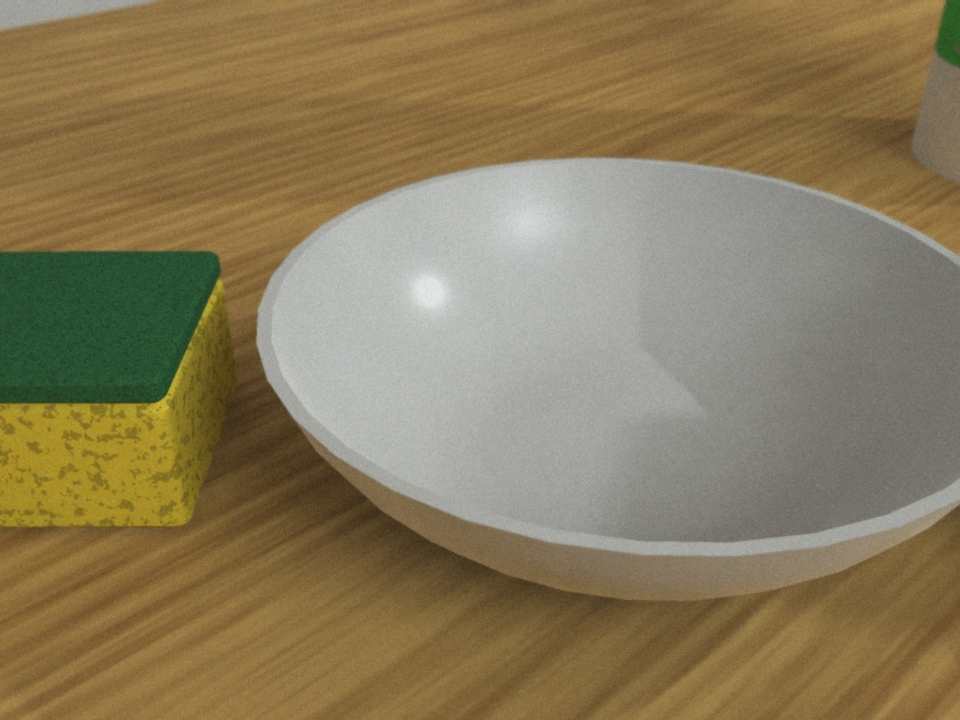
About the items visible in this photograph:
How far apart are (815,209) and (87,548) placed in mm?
196

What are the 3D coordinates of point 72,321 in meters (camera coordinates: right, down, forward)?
(-0.088, -0.008, 0.222)

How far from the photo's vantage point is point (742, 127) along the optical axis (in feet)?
1.44

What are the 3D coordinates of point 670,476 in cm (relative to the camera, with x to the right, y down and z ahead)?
(4.3, 2.7, 23.4)

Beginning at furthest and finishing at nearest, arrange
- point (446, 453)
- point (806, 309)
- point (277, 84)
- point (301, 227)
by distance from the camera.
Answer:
point (277, 84) → point (301, 227) → point (806, 309) → point (446, 453)

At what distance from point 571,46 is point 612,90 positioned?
0.07 metres

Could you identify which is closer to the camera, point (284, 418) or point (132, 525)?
point (132, 525)

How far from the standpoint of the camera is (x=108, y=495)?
218mm

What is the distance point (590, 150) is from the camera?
41.5cm

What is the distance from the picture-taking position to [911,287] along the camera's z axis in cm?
24.6

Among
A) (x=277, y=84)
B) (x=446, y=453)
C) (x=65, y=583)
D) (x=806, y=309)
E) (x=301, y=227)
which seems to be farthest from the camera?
(x=277, y=84)

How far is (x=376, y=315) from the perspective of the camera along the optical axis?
0.846ft

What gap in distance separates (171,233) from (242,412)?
0.373 feet

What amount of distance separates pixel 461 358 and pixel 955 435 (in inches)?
4.66

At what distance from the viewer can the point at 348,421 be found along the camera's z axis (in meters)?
0.22

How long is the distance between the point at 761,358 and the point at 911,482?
0.07 metres

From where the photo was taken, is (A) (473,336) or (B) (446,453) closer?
(B) (446,453)

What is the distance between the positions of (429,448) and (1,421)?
0.09m

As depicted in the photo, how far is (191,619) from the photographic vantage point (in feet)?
0.67

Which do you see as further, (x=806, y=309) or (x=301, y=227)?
(x=301, y=227)

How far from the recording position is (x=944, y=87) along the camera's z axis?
38.5 centimetres

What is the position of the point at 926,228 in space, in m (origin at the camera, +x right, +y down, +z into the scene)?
(0.154, -0.045, 0.354)

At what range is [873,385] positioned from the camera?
0.24m
